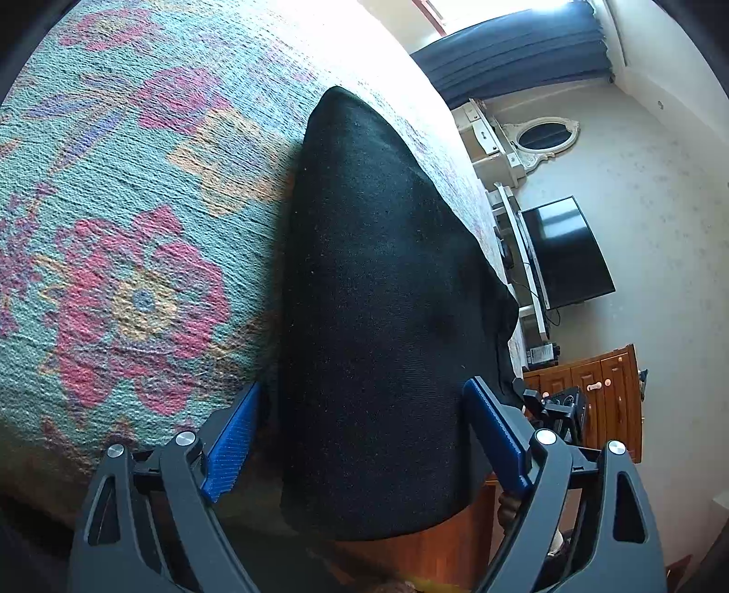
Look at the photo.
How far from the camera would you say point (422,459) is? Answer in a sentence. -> Point (422,459) has a depth from the camera of 11.1 centimeters.
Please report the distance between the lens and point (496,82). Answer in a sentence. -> Seen from the camera, point (496,82) lies at a depth of 210.2 centimeters.
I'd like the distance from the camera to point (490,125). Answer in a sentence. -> Measured from the camera, point (490,125) is 211.7 centimeters away.
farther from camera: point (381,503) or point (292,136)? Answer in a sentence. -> Comparing point (381,503) with point (292,136), the object at greater depth is point (292,136).
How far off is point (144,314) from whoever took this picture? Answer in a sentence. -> Point (144,314) sits 8.0 centimeters from the camera.
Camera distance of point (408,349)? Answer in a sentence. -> The distance between the camera and point (408,349) comes out to 12.6 centimeters.
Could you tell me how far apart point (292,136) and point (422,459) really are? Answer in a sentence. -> A straight line from point (292,136) to point (422,459) would be 21.4 centimeters long.
